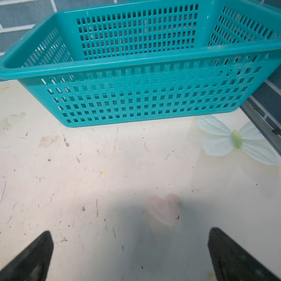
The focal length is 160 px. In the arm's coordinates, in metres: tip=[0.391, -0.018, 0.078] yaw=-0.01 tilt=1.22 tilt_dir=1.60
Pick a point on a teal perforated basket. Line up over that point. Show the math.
Teal perforated basket: pixel (143, 97)
Going straight down, the gripper lands at: (134, 258)
Error right in the image ≈ 0.019 m
Error up in the image ≈ 0.156 m
Image right, in the arm's axes = (cos(yaw), sin(yaw)) = (cos(-0.01), sin(-0.01)) = (1.000, -0.010)
Image up, in the arm's axes = (-sin(yaw), cos(yaw)) = (0.010, 1.000)
Move = error right × image right + error up × image up = 0.019 × (1.000, -0.010) + 0.156 × (0.010, 1.000) = (0.021, 0.156) m
Goal = tip + move = (0.391, -0.018) + (0.021, 0.156) = (0.412, 0.138) m
Distance to move = √(0.021² + 0.156²) = 0.157 m
Already lined up (within 0.02 m)? 0.157 ≥ 0.02, so no
